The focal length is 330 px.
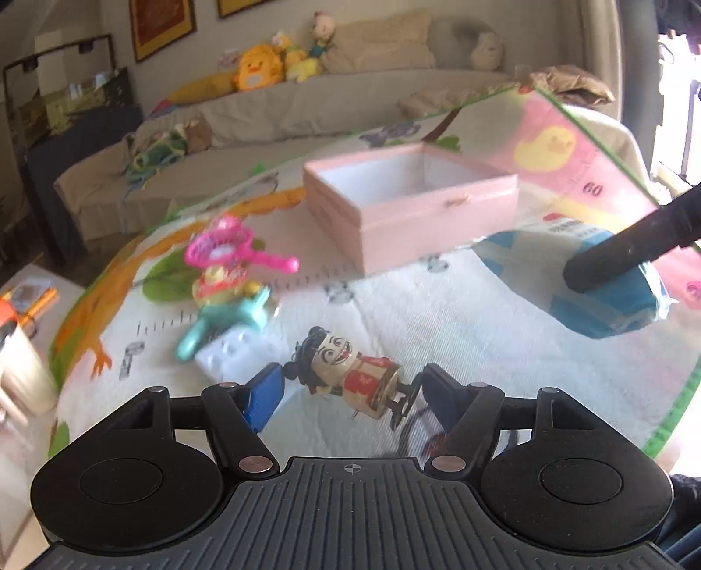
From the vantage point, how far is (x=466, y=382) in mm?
200

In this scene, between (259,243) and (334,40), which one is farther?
(334,40)

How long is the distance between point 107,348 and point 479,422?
32.7 centimetres

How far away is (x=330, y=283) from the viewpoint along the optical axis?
30.4 cm

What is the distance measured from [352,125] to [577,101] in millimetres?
868

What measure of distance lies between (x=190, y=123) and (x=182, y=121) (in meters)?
0.14

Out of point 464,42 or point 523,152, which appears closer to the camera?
point 523,152

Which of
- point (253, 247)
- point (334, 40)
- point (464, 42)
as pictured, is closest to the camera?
point (253, 247)

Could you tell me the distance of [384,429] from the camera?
7.10 inches

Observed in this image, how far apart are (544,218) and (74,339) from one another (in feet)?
2.34

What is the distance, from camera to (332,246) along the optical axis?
0.36 m

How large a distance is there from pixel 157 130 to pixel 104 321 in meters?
1.82

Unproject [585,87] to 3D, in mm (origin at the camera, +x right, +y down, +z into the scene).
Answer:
(582, -508, 547)

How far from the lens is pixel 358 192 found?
455 millimetres

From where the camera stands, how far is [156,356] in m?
0.24

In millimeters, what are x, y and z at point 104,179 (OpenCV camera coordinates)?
(-1502, -670, 1483)

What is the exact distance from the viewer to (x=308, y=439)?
7.05 inches

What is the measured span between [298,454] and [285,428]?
0.067ft

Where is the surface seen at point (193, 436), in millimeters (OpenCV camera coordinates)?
(-100, 91, 174)

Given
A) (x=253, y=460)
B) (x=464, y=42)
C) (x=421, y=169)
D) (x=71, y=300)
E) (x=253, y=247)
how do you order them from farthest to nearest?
(x=464, y=42) → (x=71, y=300) → (x=421, y=169) → (x=253, y=247) → (x=253, y=460)

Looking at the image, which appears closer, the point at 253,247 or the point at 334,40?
the point at 253,247

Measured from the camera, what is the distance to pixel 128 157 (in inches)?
62.65

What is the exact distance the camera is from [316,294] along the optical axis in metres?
0.29
